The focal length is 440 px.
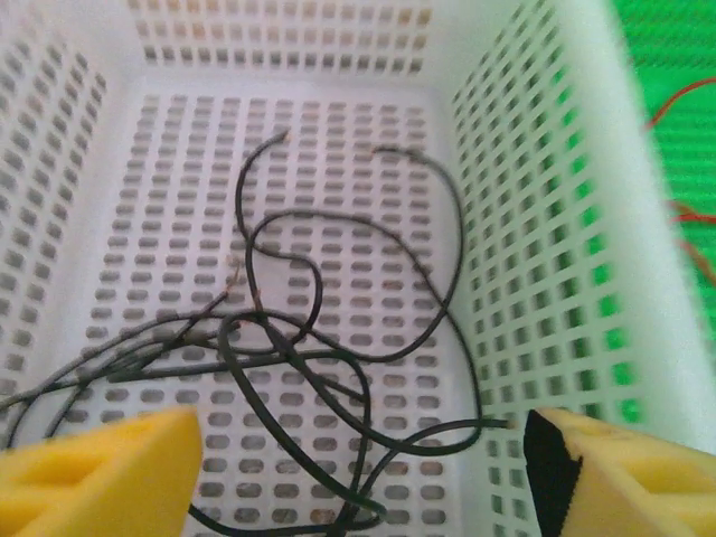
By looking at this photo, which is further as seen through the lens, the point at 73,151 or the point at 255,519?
the point at 73,151

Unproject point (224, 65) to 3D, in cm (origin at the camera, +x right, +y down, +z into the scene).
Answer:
(-7.6, -12.2, 26.0)

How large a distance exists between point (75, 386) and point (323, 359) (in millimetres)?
113

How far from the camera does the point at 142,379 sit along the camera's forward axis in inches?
7.88

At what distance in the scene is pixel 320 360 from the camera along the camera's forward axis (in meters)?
0.208

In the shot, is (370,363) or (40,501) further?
(370,363)

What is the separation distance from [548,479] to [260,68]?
25.9cm

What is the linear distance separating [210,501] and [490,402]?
125 mm

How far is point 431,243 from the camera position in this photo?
23.4 cm

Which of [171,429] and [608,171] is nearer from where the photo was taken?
[171,429]

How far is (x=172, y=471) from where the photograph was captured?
0.081 m

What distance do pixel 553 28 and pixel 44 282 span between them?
0.246 meters

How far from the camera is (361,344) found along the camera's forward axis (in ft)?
0.695

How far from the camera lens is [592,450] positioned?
0.231 ft

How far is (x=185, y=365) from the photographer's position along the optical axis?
0.204 metres

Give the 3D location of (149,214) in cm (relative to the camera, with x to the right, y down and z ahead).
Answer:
(-10.8, -2.9, 23.2)

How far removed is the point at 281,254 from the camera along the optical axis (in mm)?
224

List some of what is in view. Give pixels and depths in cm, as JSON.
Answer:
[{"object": "white basket", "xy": [537, 225], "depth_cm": 17.1}]
